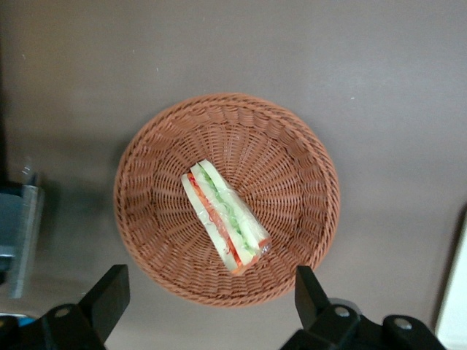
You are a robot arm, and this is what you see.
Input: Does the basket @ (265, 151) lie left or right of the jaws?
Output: right
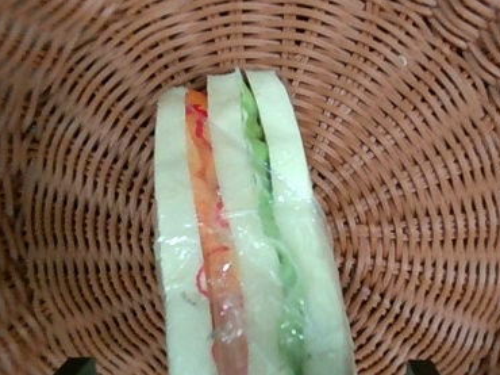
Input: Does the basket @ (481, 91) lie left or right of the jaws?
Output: right
